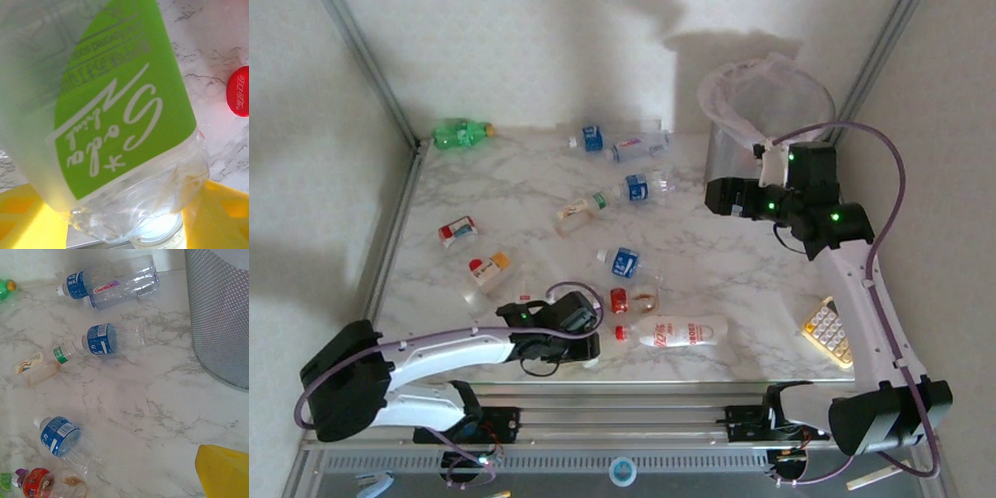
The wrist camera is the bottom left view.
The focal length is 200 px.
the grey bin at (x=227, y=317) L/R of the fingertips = right
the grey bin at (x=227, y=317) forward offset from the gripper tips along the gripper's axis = 0.154 m
